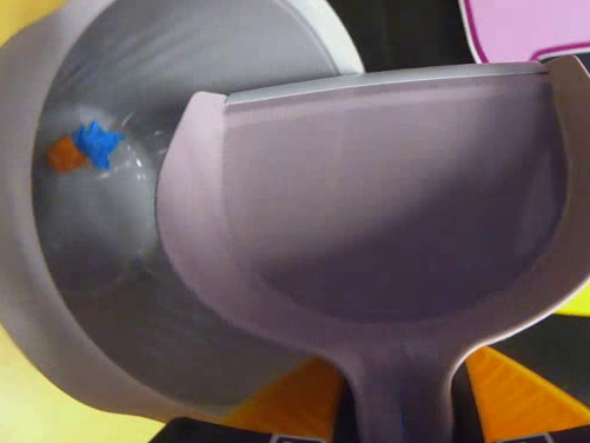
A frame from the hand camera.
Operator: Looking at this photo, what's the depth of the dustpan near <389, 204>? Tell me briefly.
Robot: I'd estimate 165 mm.
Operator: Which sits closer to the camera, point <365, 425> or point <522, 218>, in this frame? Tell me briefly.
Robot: Point <365, 425> is closer to the camera.
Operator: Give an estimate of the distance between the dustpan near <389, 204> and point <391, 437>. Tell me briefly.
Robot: Estimated: 112 mm.
